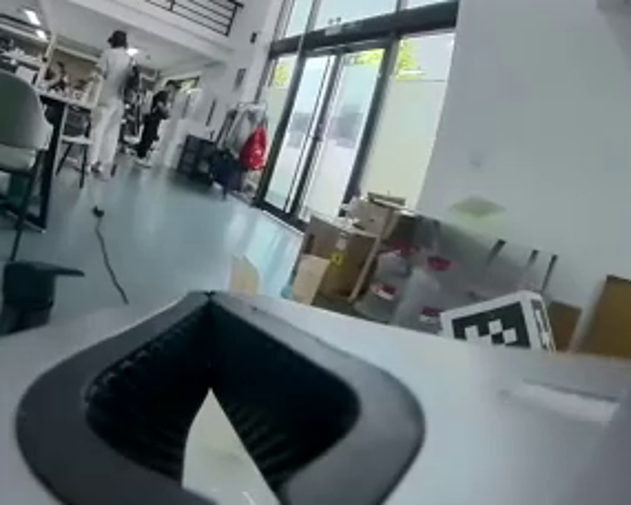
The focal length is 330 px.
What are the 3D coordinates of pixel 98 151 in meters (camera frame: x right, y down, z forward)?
(-2.286, -0.960, 2.944)

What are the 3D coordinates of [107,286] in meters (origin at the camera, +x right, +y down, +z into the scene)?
(-0.914, 0.212, 1.378)

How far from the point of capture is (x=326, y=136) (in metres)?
4.092

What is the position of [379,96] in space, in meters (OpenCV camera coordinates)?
(0.778, -1.639, 3.479)

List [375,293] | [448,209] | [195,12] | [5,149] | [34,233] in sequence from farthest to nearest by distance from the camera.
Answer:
[195,12] → [375,293] → [448,209] → [34,233] → [5,149]

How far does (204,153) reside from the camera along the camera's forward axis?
17.941ft

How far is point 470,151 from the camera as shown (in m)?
2.555

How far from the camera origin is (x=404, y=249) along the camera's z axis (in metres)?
2.493

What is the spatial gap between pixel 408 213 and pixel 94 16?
6010 millimetres

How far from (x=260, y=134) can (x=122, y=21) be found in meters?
3.291

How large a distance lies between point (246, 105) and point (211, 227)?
2415 millimetres

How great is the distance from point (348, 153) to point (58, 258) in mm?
3191

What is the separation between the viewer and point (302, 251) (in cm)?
271.6

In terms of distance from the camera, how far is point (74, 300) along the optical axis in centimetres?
116.6

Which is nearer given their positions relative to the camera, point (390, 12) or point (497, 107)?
point (497, 107)

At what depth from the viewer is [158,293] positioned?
5.118 ft

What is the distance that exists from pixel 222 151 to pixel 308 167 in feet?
4.852

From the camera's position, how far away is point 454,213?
85.01 inches

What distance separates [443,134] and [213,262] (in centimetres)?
207.6

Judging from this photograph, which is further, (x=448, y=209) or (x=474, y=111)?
(x=474, y=111)

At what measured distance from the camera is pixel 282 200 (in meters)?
4.548

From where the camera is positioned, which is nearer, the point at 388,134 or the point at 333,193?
the point at 388,134

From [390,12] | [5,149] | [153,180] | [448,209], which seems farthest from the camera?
[153,180]
